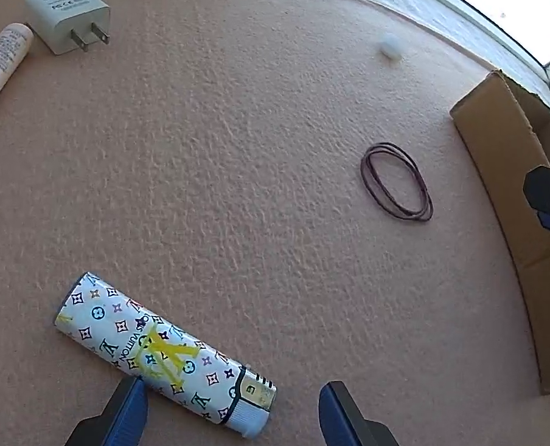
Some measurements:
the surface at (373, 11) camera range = 0.351 m.
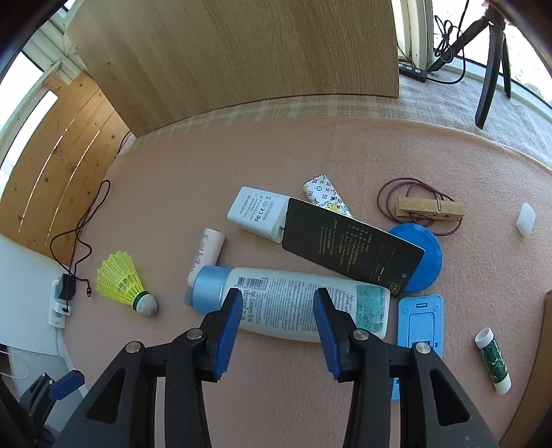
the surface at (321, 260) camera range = 0.154 m.
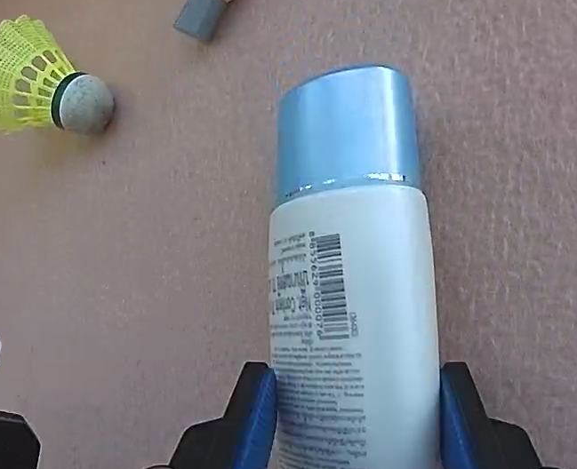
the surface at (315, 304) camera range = 0.113 m.
